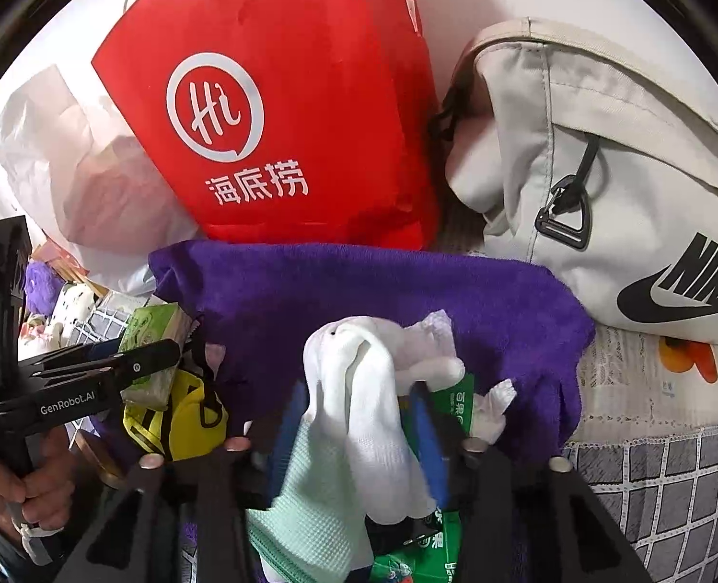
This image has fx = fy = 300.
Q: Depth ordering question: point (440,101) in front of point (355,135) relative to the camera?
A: No.
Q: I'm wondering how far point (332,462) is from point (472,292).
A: Just about 0.124 m.
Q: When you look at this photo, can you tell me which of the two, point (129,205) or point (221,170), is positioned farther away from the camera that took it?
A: Point (129,205), by depth.
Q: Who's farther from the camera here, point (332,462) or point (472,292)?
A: It would be point (472,292).
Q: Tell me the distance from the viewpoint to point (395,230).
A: The depth is 0.194 m.
